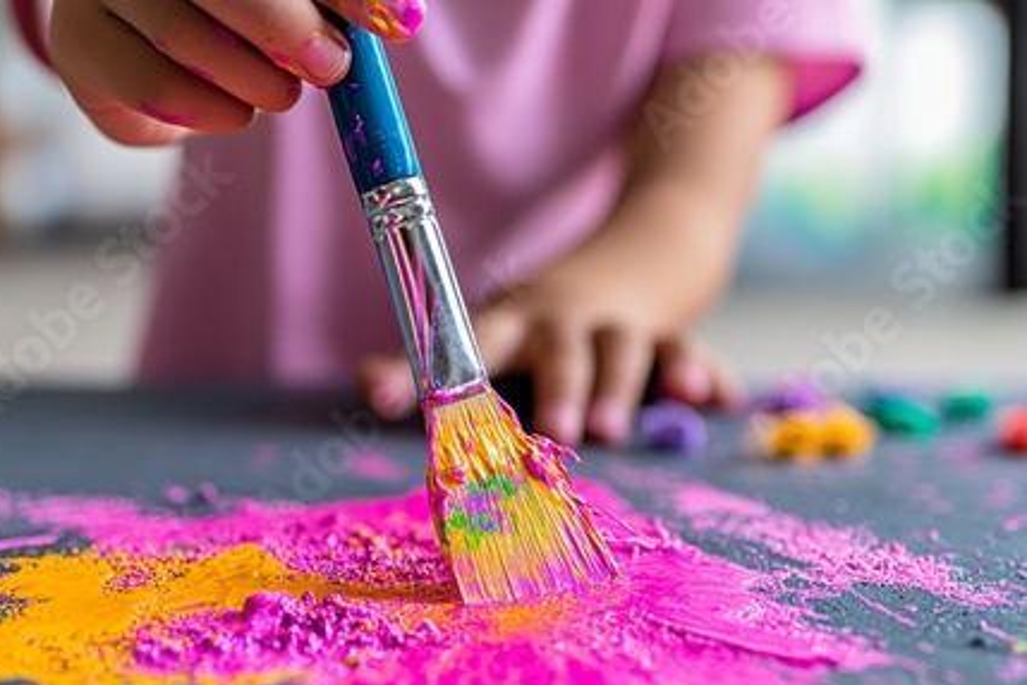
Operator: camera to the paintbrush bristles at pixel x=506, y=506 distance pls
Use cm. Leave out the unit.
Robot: 46.3
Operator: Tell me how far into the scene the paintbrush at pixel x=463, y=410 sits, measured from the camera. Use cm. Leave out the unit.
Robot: 47.0
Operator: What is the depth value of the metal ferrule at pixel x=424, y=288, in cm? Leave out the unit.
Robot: 46.5
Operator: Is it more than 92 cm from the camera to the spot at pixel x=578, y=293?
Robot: No
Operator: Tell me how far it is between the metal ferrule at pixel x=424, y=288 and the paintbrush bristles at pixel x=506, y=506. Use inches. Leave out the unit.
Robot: 2.0
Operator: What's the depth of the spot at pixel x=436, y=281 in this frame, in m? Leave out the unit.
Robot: 0.464
